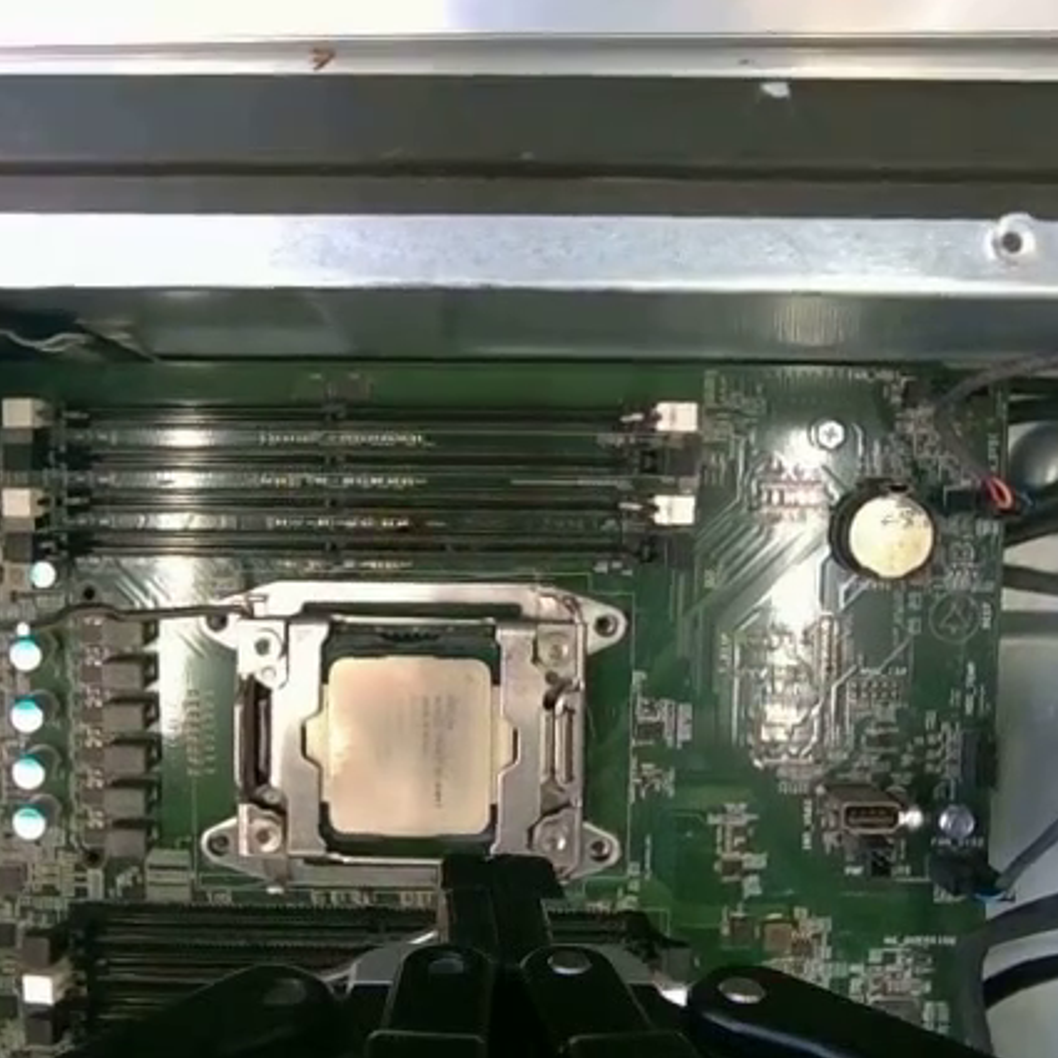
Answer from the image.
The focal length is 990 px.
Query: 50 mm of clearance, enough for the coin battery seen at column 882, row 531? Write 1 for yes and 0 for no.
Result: 1
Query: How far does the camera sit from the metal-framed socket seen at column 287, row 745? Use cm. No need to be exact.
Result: About 24 cm.
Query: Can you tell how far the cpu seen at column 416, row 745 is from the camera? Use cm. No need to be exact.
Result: Approximately 24 cm.
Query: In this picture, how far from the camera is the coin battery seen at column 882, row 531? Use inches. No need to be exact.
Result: 9 in, roughly.
